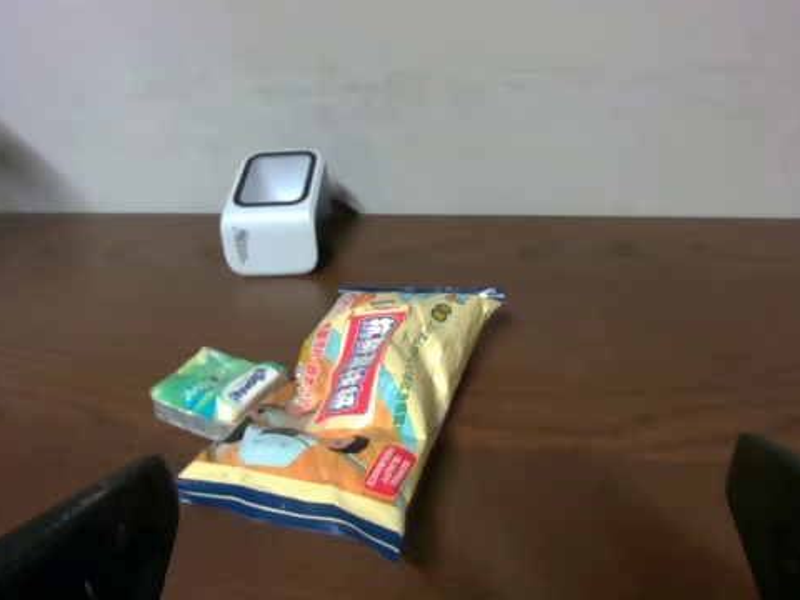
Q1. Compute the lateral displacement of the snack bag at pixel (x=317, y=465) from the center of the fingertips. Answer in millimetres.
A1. left by 58

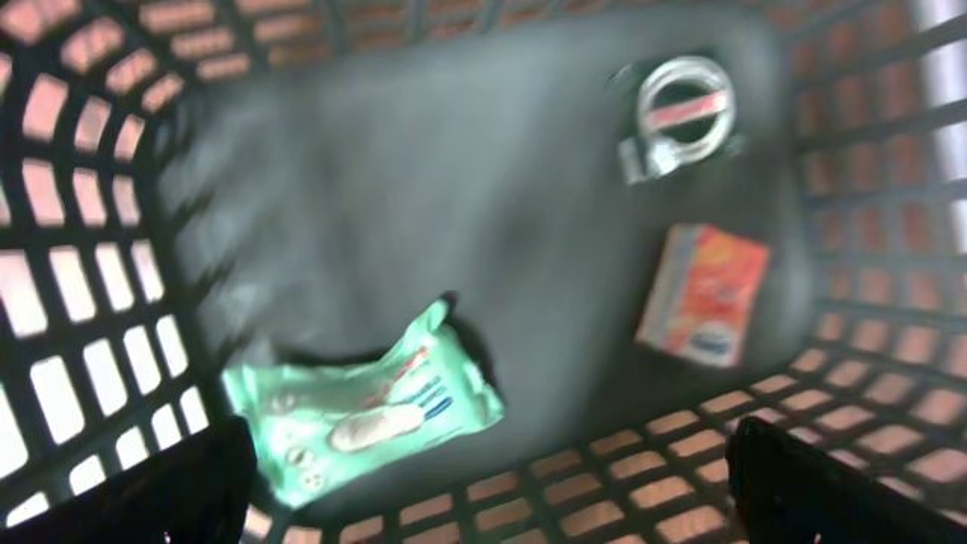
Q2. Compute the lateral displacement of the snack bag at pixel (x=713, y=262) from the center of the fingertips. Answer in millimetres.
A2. right by 129

